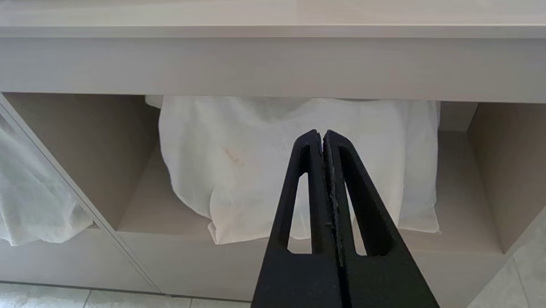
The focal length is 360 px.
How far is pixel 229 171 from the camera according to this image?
715 millimetres

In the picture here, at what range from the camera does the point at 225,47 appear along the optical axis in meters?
0.41

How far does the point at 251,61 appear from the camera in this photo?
0.42 metres

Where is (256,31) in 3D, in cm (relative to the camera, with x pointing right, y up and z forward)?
(-1.7, 12.7, 38.6)

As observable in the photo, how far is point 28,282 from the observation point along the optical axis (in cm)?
116.3

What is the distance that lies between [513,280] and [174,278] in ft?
3.28

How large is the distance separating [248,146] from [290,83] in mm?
253

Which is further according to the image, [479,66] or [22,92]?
[22,92]

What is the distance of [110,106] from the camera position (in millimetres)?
791

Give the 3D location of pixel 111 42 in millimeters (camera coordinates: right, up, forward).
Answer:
(-181, 126, 424)

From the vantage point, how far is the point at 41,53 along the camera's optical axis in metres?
0.45

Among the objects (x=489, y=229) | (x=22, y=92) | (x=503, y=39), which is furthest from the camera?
(x=489, y=229)

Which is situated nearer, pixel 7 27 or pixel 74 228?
pixel 7 27

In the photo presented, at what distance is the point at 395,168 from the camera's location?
2.080 feet

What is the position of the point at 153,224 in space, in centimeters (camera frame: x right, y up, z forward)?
(-26.4, -15.6, 82.0)

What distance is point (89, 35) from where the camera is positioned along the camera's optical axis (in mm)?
419

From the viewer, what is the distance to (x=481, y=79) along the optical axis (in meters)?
0.40

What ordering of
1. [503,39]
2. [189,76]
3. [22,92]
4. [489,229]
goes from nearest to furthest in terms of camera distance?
[503,39] < [189,76] < [22,92] < [489,229]

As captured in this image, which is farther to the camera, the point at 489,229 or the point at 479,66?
the point at 489,229

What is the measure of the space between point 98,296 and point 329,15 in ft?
3.67

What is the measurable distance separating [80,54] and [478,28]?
1.439ft

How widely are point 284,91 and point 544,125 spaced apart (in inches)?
18.04

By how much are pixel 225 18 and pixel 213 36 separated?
23 mm
